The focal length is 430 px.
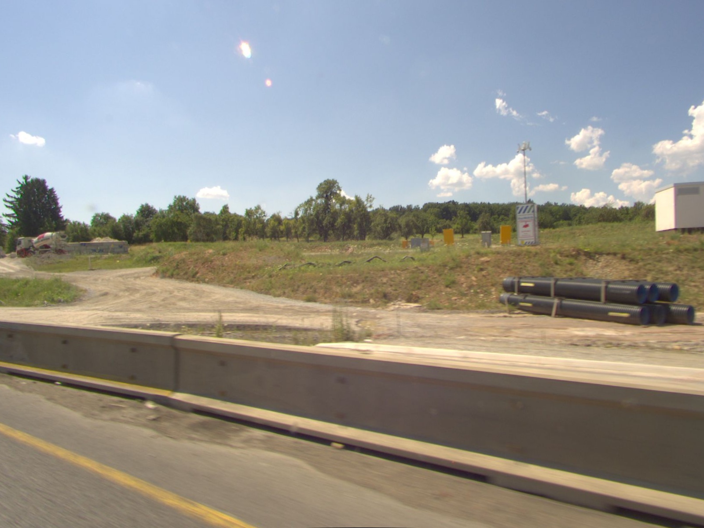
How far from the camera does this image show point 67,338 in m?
6.13

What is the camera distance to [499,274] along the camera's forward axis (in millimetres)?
23399

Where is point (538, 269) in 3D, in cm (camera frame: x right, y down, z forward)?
(1012, 31, 2331)

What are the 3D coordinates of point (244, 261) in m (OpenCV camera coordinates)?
(-7.91, -0.20, 32.06)

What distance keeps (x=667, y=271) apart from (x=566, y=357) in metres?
18.6

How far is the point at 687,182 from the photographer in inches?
1082

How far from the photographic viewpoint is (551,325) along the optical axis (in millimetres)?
15329

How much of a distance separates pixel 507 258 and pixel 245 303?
1464 centimetres

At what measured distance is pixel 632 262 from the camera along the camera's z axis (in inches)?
917

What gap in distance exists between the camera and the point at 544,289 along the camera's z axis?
18466 millimetres

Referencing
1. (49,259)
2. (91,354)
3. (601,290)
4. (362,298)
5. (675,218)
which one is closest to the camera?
(91,354)

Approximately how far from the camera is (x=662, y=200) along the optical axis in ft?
96.2

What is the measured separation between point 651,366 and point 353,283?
1792 centimetres

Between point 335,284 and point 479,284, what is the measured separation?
796 centimetres

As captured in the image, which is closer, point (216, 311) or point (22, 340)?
point (22, 340)

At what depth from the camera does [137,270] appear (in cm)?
3892

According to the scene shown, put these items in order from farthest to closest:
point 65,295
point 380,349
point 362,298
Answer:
point 65,295, point 362,298, point 380,349

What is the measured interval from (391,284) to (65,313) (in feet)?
50.2

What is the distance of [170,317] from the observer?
15852 millimetres

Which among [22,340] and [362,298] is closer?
[22,340]

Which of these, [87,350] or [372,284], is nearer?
[87,350]

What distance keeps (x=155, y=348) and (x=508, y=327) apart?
1277cm

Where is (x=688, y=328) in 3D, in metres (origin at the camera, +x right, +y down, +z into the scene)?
(11.25, 2.07, 14.21)
